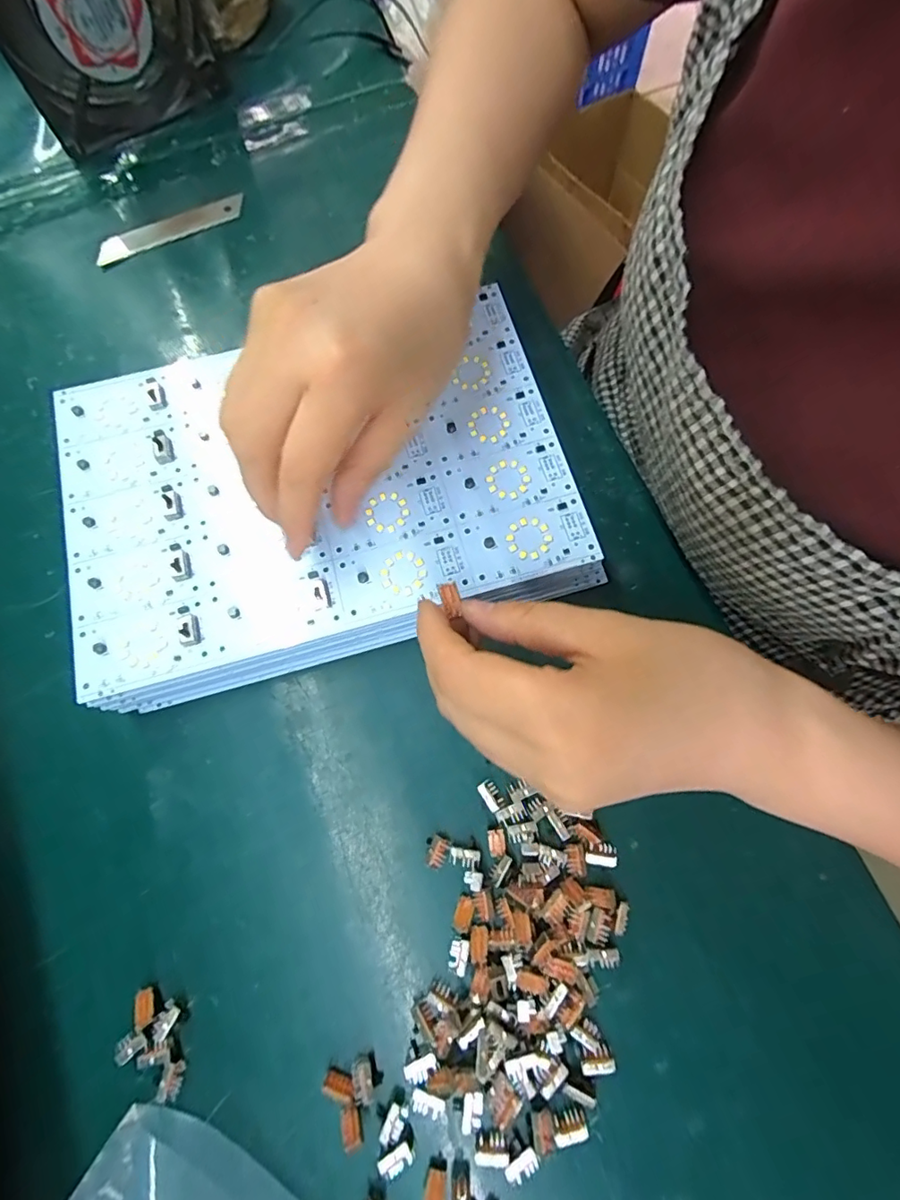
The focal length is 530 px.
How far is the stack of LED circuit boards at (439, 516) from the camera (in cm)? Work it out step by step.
Endpoints: (65, 561), (558, 436)
True size ≈ 25.8 cm
Apparent size = √((558 - 65)² + (561 - 436)²) = 509 px
Depth = focal length × true size / apparent size = 530 × 25.8 / 509 = 26.9 cm
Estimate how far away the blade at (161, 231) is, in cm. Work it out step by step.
Endpoints: (97, 256), (243, 203)
True size ≈ 10.2 cm
Apparent size = √((243 - 97)² + (256 - 203)²) = 155 px
Depth = focal length × true size / apparent size = 530 × 10.2 / 155 = 34.9 cm
